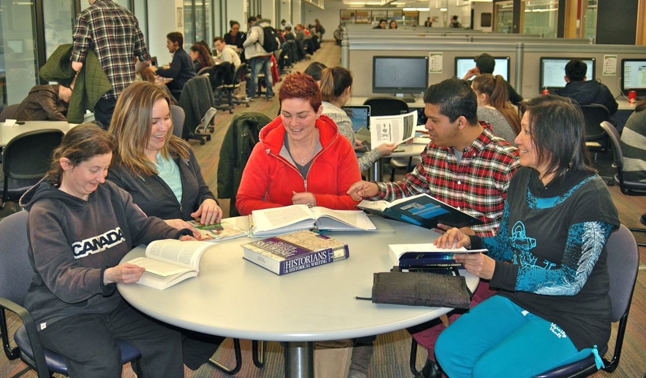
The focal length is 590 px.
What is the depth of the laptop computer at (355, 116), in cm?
409.8
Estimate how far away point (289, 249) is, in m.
1.695
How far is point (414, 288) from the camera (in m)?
1.415
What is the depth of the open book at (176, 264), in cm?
164.5
